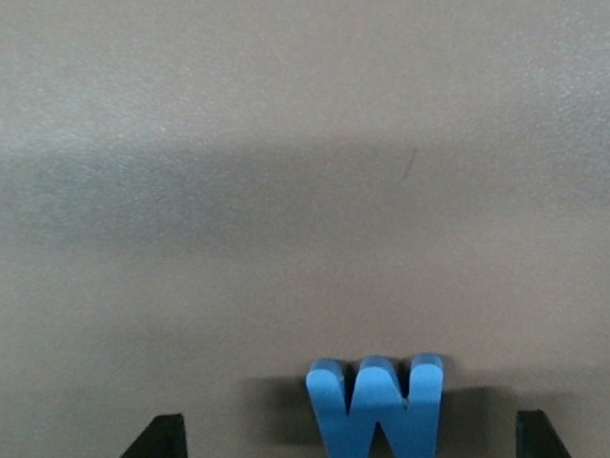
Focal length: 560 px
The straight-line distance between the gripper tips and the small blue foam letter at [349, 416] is 0.6 centimetres.
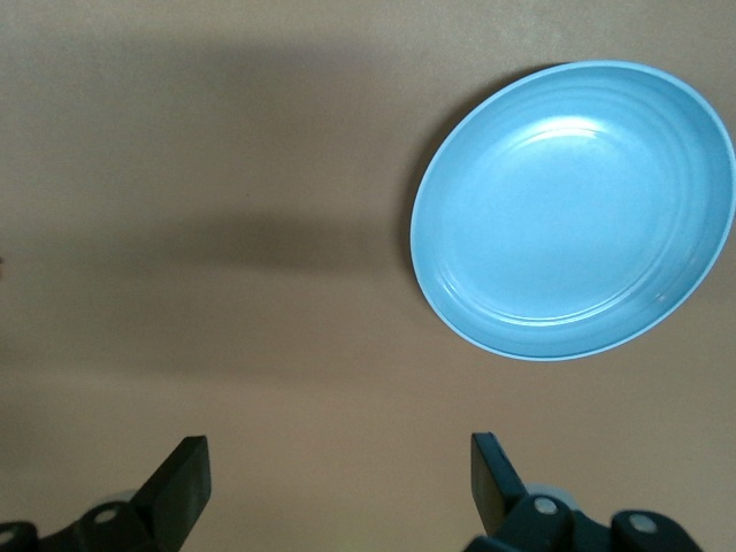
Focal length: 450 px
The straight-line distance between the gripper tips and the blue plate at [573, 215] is 22.0 centimetres.
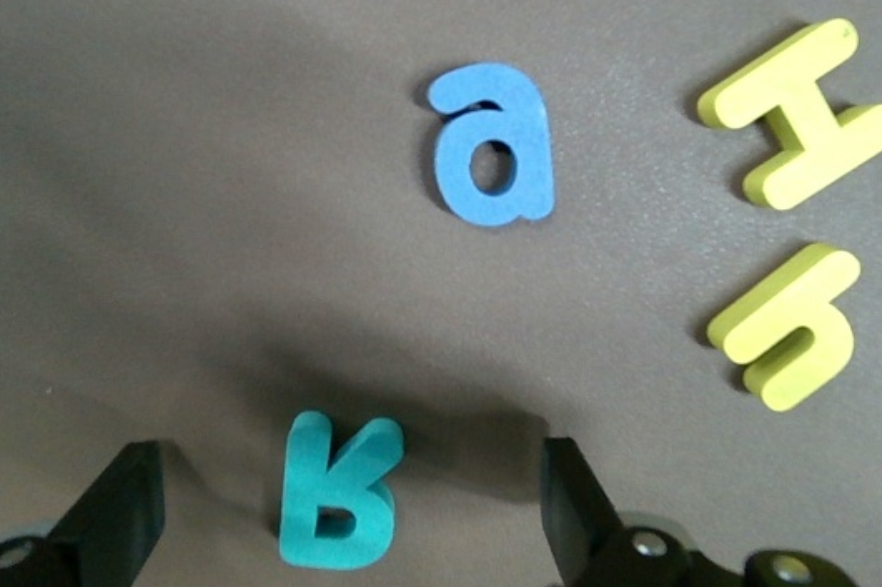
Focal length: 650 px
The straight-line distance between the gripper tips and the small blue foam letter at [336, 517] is 1.8 centimetres.
